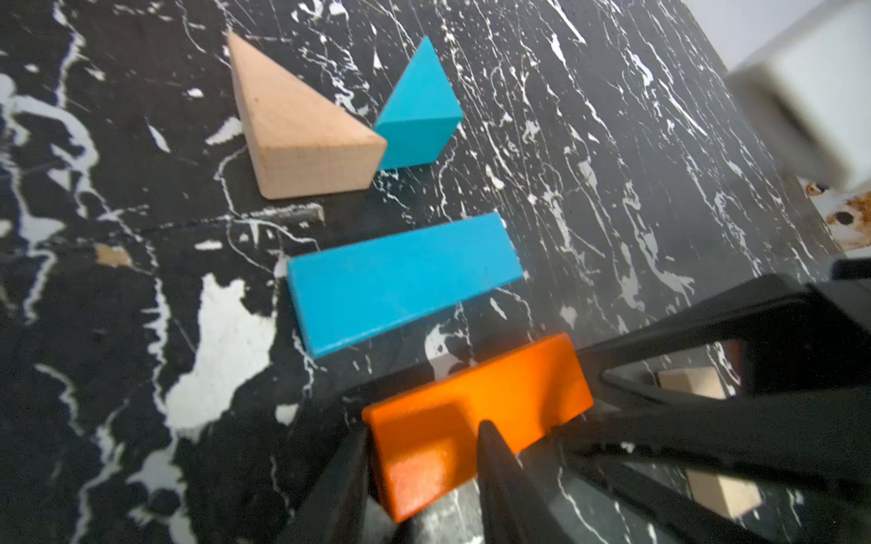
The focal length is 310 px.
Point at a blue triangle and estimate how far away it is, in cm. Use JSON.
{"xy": [422, 114], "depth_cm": 11.4}
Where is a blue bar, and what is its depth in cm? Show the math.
Position in the image: (364, 288)
Edges: (386, 236), (418, 318)
Apparent span = sqrt((418 - 386)^2 + (318 - 236)^2) = 88 px
Actual span ≈ 2.9 cm
Depth = focal length * actual span / apparent span = 310 * 2.9 / 88 = 10.2 cm
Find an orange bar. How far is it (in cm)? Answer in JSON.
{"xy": [527, 390], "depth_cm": 10.4}
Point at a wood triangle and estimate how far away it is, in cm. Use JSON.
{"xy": [315, 152], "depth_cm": 9.6}
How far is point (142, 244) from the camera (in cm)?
9.1
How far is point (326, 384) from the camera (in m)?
0.100
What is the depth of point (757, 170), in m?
0.342
